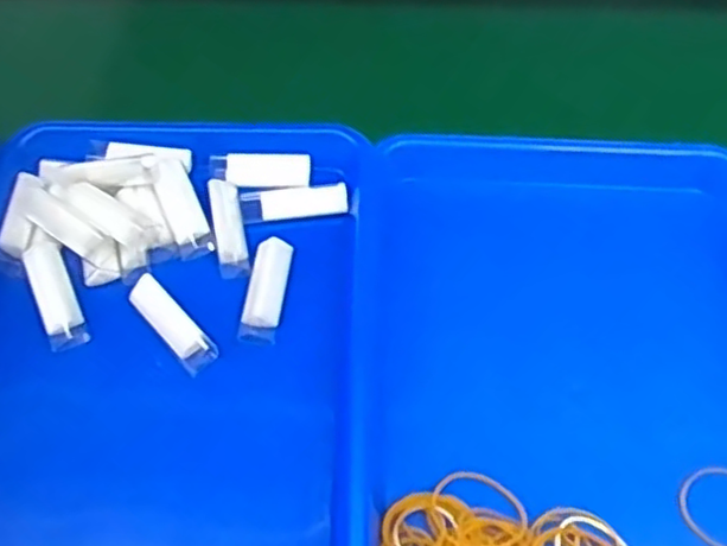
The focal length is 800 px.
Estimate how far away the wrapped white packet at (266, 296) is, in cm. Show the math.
Edge pixels: (278, 237), (254, 339)
True span ≈ 6.4 cm
Span in pixels = sqrt((278 - 254)^2 + (339 - 237)^2) = 105 px
Depth = focal length * true span / span in pixels = 800 * 6.4 / 105 = 48.8 cm
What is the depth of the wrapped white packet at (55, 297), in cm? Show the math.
Edge pixels: (34, 231), (72, 346)
True span ≈ 7.3 cm
Span in pixels = sqrt((72 - 34)^2 + (346 - 231)^2) = 121 px
Depth = focal length * true span / span in pixels = 800 * 7.3 / 121 = 48.3 cm
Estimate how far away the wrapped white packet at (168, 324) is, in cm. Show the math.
Edge pixels: (137, 281), (206, 365)
True span ≈ 6.5 cm
Span in pixels = sqrt((206 - 137)^2 + (365 - 281)^2) = 109 px
Depth = focal length * true span / span in pixels = 800 * 6.5 / 109 = 47.7 cm
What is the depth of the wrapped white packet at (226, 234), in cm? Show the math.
Edge pixels: (219, 179), (236, 277)
True span ≈ 6.3 cm
Span in pixels = sqrt((236 - 219)^2 + (277 - 179)^2) = 99 px
Depth = focal length * true span / span in pixels = 800 * 6.3 / 99 = 50.9 cm
